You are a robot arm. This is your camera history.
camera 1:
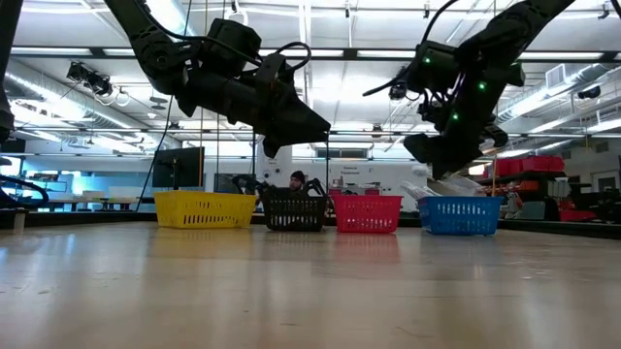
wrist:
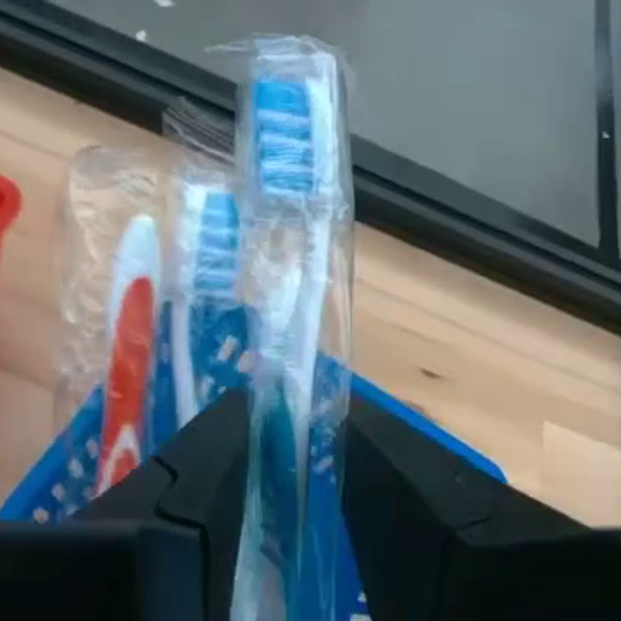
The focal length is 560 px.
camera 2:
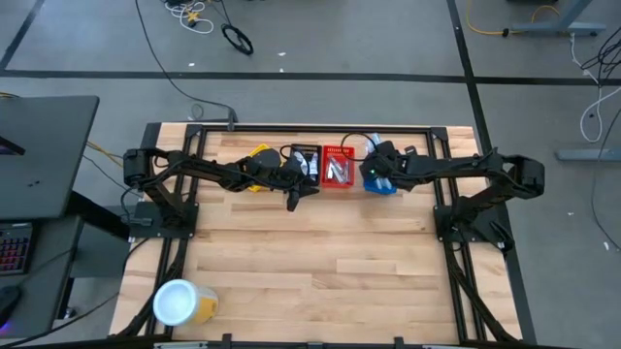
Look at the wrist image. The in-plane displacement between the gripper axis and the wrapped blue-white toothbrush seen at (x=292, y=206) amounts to 0 cm to the left and 4 cm up.
